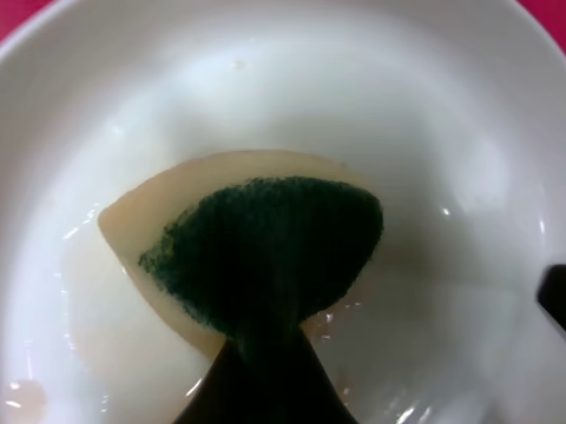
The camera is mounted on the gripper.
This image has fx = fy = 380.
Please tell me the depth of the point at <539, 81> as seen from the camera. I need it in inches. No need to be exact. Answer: 4 in.
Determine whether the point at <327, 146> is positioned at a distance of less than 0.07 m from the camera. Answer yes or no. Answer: No.
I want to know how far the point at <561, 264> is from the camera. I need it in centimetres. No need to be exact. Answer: 13 cm.
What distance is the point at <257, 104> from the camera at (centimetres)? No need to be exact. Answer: 9 cm.
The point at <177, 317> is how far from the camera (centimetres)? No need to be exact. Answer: 9 cm.
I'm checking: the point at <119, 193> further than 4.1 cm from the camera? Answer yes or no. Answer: Yes.
